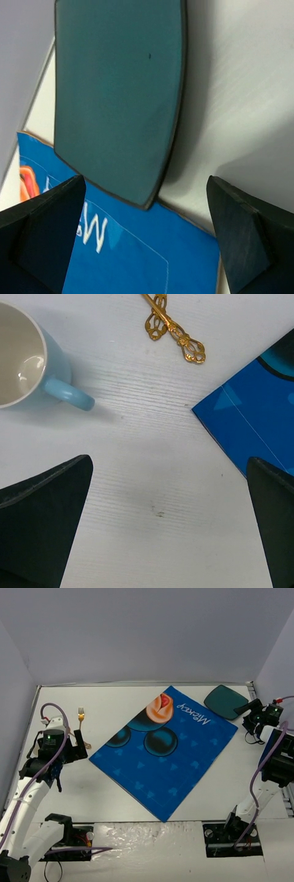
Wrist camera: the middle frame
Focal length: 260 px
### How much reach is still needed along the approach axis to get level with the light blue mug at <7, 354>? (Unit: cm)
Approx. 13.4 centimeters.

### Checking alignment with the light blue mug at <7, 354>: does the arm go left or right?
Left, judging by the image.

